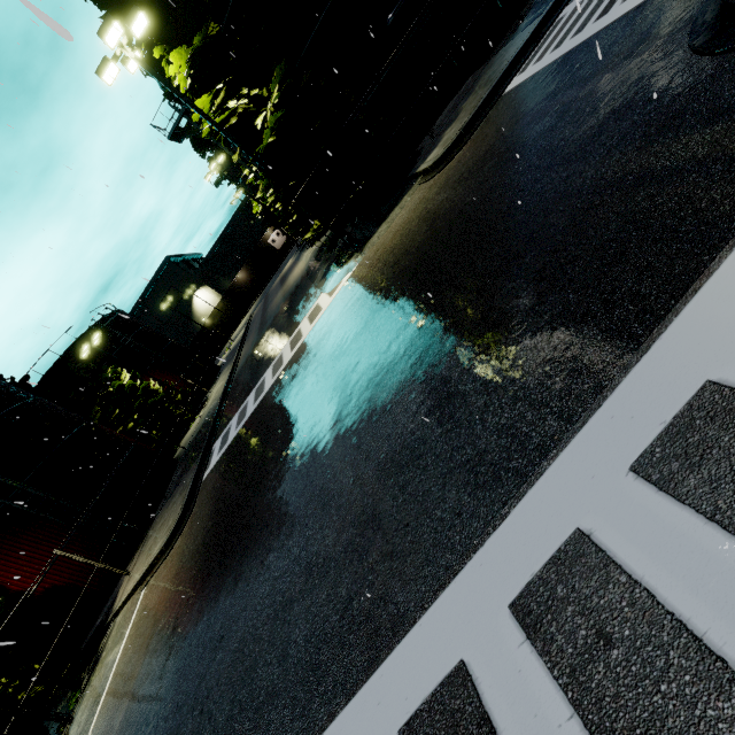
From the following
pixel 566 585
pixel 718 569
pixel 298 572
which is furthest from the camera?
pixel 298 572

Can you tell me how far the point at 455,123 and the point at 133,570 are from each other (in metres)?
21.5

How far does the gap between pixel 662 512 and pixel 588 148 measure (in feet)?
17.9

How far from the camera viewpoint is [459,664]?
291 cm

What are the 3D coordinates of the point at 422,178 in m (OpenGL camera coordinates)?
(1.95, 6.75, -13.13)

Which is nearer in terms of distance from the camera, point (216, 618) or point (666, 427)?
point (666, 427)

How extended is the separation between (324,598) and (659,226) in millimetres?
5689

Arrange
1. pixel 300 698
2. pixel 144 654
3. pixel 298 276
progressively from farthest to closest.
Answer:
pixel 298 276
pixel 144 654
pixel 300 698

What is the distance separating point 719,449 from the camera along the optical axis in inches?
92.5

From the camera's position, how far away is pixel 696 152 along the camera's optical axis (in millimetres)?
3830

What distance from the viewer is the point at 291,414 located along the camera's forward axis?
10.4 meters

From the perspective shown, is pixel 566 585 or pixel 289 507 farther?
pixel 289 507

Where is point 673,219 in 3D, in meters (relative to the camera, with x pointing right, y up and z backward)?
(2.99, 1.44, -3.60)

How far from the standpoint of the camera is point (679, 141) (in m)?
4.11

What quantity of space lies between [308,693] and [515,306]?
5.18 meters

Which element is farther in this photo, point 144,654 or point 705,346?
point 144,654

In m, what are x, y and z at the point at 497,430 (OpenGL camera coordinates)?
(1.39, -0.67, -3.93)

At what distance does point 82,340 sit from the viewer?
1346 inches

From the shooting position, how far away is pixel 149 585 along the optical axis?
505 inches

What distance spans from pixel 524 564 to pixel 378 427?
3.31 m

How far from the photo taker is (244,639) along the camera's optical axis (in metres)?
5.77

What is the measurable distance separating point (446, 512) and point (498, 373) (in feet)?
5.63

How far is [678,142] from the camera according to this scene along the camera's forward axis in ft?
13.5
